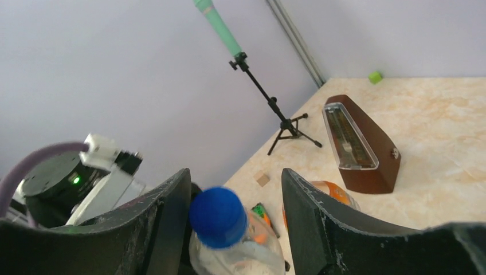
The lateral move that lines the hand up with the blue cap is 0.8 cm to the left.
